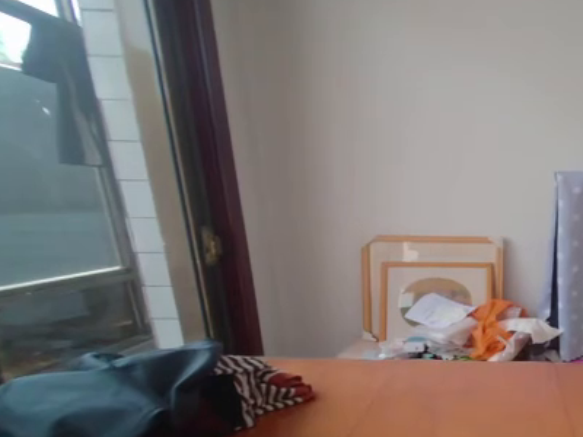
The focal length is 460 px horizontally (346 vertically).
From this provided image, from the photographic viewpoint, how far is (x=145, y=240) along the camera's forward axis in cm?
174.1

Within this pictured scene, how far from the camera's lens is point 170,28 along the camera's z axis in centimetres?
146.1

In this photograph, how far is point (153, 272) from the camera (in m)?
1.73

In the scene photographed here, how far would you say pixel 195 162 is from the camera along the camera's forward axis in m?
1.54

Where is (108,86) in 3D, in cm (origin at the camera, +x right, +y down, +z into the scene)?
(-41.8, -43.4, 166.4)

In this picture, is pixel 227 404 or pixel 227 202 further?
pixel 227 202

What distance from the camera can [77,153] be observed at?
290.2cm

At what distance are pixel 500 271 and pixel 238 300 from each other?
85.5 centimetres

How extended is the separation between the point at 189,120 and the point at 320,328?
2.977 ft

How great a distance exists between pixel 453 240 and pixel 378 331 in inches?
20.11

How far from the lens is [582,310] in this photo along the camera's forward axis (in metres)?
1.16

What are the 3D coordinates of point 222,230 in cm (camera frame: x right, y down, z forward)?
(-17.9, 5.6, 158.5)

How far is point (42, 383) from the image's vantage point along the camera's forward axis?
0.66 m

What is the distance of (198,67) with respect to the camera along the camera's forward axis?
5.008ft

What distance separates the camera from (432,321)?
1.42m

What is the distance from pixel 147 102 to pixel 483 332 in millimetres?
1192

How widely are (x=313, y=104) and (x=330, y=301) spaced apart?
2.746ft

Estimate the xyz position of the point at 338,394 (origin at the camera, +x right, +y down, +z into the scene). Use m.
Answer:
(0.057, 0.370, 0.741)

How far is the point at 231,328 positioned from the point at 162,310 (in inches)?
8.16
